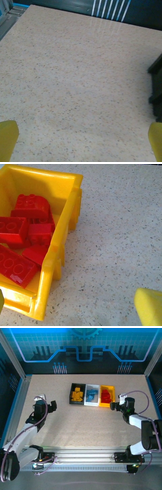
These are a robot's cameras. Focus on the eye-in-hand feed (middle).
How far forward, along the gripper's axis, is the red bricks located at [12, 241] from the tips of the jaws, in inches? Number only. 3.4
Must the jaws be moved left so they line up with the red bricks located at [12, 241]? yes
